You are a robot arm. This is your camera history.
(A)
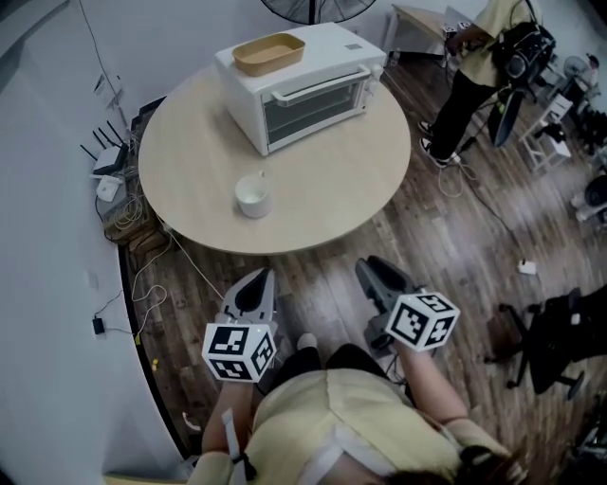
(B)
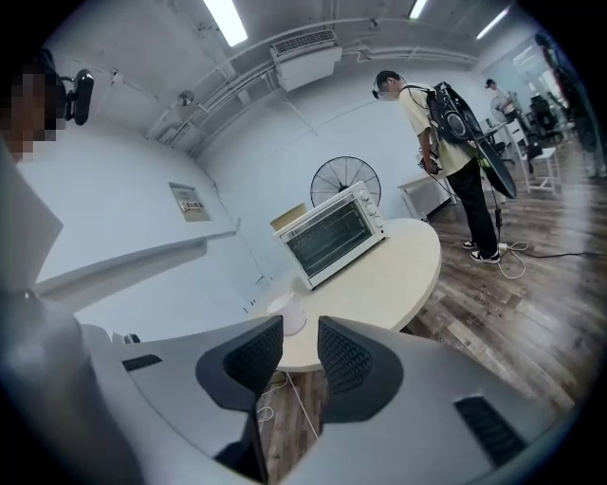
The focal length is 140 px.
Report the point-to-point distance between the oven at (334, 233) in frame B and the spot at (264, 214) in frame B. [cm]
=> 163.3 centimeters.
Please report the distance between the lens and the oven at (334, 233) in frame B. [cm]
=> 55.1 centimeters.
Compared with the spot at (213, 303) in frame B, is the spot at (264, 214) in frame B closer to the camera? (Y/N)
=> N.
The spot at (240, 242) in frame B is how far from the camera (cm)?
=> 197.4 centimeters.
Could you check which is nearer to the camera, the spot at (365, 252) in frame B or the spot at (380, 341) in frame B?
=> The spot at (380, 341) in frame B.
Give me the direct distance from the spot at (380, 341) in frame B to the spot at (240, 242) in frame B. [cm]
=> 212.6 centimeters.
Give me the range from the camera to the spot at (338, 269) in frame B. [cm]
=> 53.8 centimeters.
